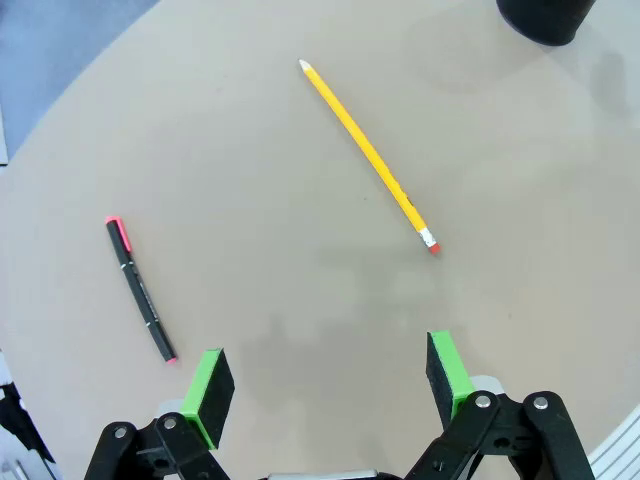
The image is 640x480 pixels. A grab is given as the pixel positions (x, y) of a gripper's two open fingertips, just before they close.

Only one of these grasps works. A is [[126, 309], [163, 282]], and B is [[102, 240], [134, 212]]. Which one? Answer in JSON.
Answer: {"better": "A", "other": "off_balance"}

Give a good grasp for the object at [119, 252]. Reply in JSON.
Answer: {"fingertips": [[128, 296], [153, 279]]}

